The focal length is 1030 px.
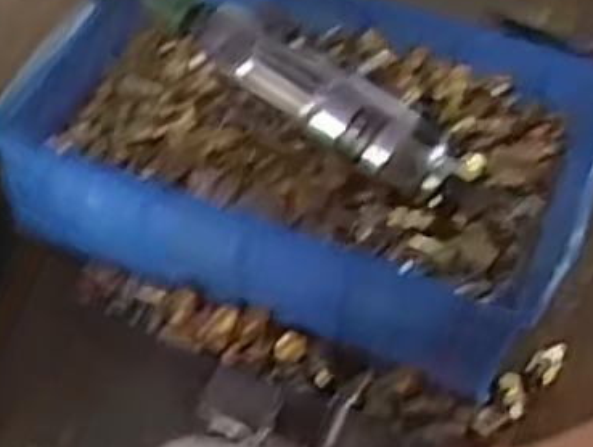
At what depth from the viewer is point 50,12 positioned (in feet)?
2.414

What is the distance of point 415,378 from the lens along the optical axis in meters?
0.514

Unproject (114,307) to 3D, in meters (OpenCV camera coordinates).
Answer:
(-0.097, 0.045, 0.546)

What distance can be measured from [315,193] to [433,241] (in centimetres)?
7.5

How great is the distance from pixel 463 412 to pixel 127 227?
19.3 centimetres

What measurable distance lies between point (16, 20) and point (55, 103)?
229 millimetres

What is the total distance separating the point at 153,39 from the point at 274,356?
188 millimetres

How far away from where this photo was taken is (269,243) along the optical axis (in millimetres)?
481

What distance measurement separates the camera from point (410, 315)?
497 mm

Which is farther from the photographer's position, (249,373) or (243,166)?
(243,166)

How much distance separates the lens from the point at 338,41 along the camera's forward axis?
61.0 centimetres

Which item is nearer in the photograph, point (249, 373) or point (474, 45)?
point (249, 373)

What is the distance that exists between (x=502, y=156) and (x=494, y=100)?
0.137ft

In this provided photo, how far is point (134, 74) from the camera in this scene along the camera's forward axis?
0.594 m

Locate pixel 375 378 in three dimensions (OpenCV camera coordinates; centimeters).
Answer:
(4.0, 7.9, 52.0)

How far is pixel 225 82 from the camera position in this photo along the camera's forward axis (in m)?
0.568

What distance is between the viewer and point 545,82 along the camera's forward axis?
59.8 centimetres

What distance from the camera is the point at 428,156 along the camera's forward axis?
0.529m

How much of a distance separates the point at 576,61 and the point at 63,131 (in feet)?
1.002

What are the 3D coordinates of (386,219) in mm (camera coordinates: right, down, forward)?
(47, -2, 537)
